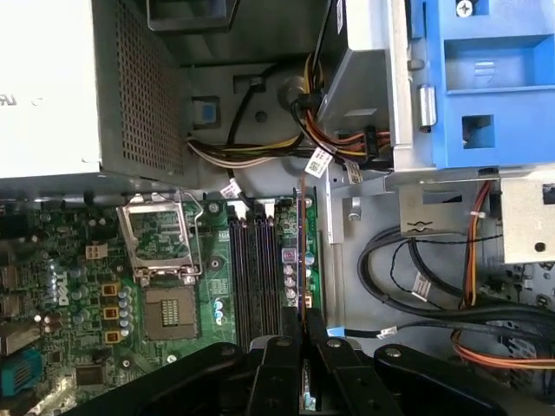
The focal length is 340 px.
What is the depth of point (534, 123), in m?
0.111
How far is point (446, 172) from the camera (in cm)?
12.6
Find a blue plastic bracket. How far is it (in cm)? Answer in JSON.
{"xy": [494, 78], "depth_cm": 11.6}
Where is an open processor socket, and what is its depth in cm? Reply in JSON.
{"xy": [169, 313], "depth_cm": 26.5}
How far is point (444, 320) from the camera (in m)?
0.252
